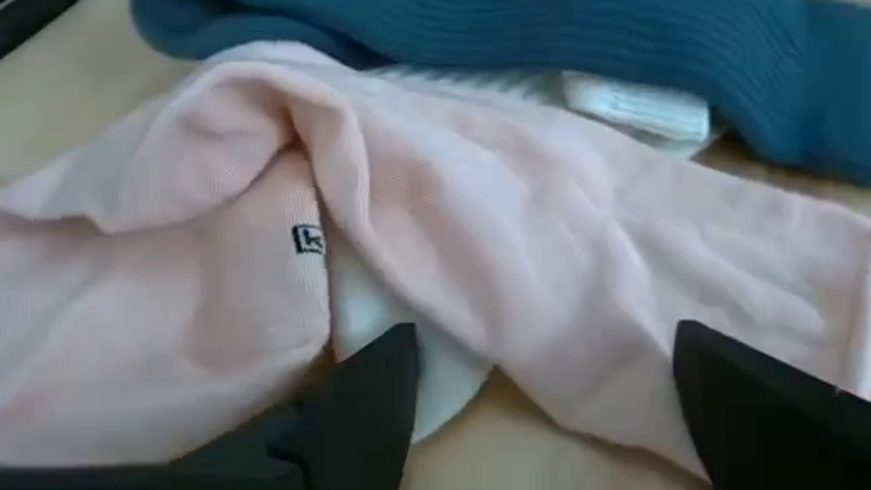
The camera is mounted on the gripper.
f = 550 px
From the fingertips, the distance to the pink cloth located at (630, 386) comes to 1.7 centimetres.
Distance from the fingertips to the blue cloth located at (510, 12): 9.6 centimetres.
